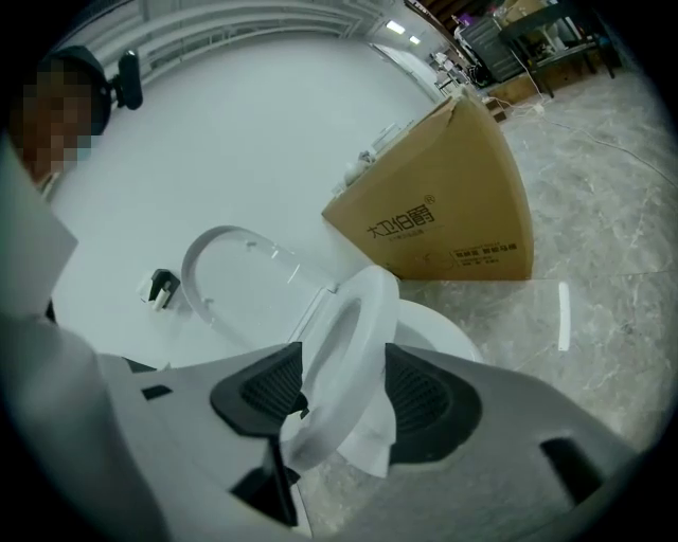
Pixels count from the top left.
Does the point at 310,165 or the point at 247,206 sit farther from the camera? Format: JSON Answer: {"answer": "point at 310,165"}
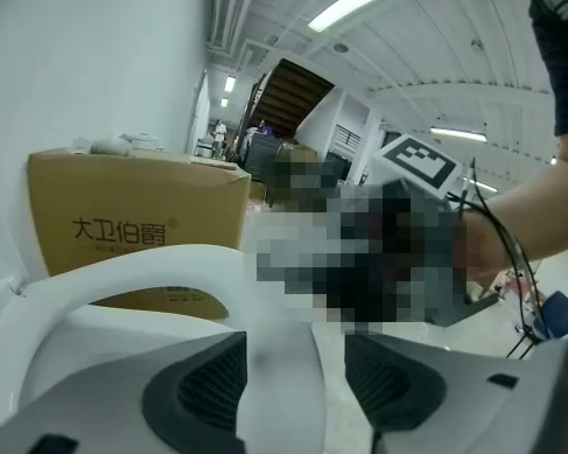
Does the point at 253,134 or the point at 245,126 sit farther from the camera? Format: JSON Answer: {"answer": "point at 245,126"}
